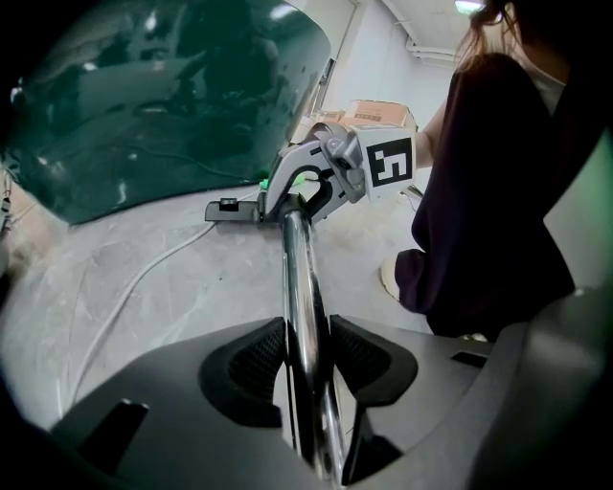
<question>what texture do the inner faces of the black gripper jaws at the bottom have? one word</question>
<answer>ribbed</answer>
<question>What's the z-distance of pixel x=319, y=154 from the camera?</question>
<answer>about 154 millimetres</answer>
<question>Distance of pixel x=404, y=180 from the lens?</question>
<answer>about 147 millimetres</answer>
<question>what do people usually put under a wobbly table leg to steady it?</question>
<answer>a folded piece of paper</answer>
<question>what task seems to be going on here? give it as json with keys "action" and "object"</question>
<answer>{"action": "gripping", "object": "shiny metal rod"}</answer>
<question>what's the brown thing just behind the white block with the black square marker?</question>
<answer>a cardboard box</answer>
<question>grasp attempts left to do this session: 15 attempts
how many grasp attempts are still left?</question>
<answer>15 attempts</answer>
